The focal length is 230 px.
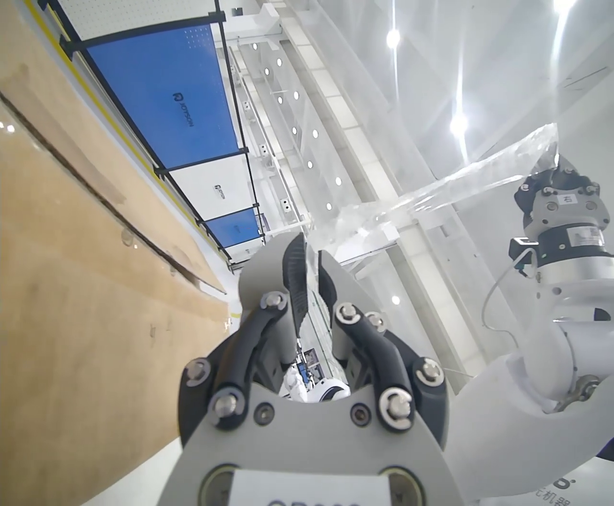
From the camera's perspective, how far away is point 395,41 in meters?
4.199

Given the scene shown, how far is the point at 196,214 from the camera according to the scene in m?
3.779

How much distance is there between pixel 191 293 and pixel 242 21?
26.824ft

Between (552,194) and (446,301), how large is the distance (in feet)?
19.253

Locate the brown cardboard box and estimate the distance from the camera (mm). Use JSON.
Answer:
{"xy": [72, 240], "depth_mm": 86}

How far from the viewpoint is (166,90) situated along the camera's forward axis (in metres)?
1.944

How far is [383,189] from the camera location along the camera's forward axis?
5.461m

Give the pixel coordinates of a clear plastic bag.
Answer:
(459, 187)

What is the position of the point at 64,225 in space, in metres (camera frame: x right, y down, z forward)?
(-0.097, -0.011, 0.084)

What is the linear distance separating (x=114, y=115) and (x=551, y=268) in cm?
296.4

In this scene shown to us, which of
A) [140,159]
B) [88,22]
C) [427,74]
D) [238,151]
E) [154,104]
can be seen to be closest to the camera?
[88,22]

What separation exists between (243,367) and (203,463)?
0.023 meters

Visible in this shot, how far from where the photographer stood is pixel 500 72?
10.391 ft

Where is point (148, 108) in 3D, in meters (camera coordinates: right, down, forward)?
(-1.526, -1.338, 2.019)

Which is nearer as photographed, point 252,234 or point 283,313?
point 283,313

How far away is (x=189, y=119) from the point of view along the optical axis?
89.32 inches

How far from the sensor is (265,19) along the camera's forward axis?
5621mm

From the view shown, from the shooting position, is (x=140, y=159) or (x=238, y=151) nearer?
(x=140, y=159)

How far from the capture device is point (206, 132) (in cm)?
248.9
